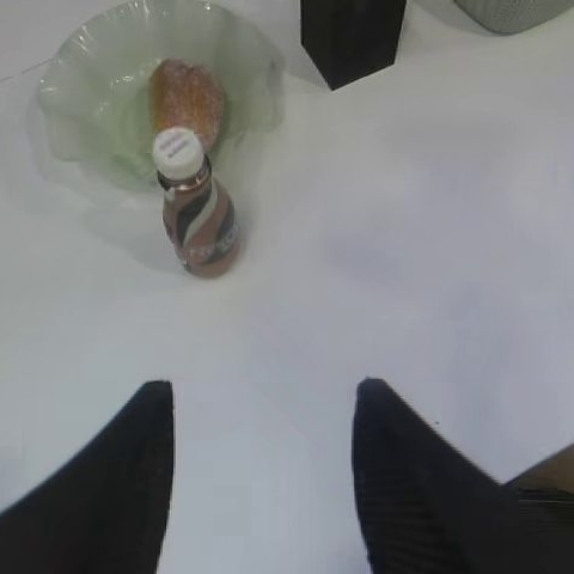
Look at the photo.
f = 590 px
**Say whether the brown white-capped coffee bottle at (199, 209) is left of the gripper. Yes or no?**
yes

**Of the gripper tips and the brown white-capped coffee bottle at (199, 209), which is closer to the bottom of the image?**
the gripper tips

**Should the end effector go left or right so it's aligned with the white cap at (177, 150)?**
left

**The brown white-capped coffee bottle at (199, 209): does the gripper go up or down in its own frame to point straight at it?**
down

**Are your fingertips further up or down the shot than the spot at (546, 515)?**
up

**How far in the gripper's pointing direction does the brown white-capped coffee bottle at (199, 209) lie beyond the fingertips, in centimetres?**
31.1 centimetres

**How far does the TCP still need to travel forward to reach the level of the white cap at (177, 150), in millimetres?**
296 millimetres

